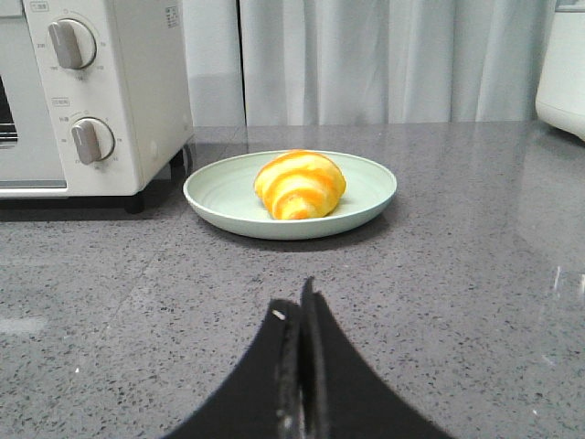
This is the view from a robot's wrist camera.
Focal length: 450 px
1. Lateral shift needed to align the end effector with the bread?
Right 0.2 in
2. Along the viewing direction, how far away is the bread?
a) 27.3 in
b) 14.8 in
b
